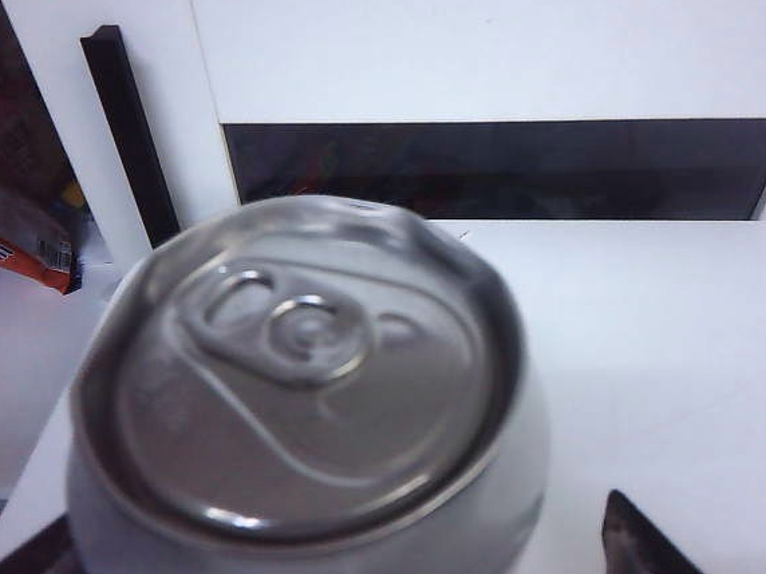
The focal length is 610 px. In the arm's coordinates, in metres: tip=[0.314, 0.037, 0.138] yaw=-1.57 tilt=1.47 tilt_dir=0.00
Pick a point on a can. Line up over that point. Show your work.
Can: at (308, 384)
Going straight down, the gripper lands: below the picture
Gap right in the picture ≈ -0.034 m
Gap up in the picture ≈ 0.086 m
Picture right, in the arm's axes = (cos(yaw), sin(yaw)) = (cos(-1.57), sin(-1.57)) = (0.001, -1.000)
Picture up, in the arm's axes = (-sin(yaw), cos(yaw)) = (1.000, 0.001)
Move = gap right × picture right + gap up × picture up = -0.034 × (0.001, -1.000) + 0.086 × (1.000, 0.001) = (0.086, 0.034) m
New position = tip + move = (0.314, 0.037) + (0.086, 0.034) = (0.400, 0.071) m
Distance to move = √(0.086² + 0.034²) = 0.092 m
Already lined up (within 0.02 m)? 0.092 ≥ 0.02, so no
